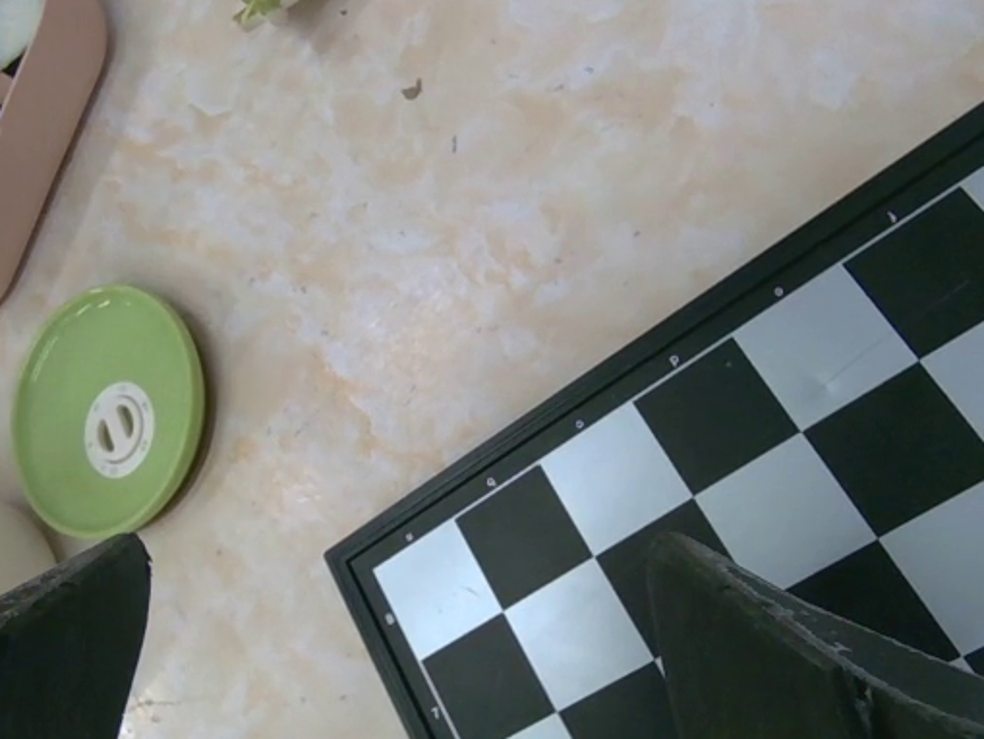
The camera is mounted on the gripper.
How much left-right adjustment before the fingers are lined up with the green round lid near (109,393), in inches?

left 5.4 in

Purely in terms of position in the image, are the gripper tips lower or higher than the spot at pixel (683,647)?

higher

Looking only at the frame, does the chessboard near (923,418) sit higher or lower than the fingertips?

higher

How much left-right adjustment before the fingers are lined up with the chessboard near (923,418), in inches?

right 5.6 in

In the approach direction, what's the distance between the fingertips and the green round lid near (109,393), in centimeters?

around 18.2 cm

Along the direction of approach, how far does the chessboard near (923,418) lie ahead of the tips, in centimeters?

around 7.0 cm

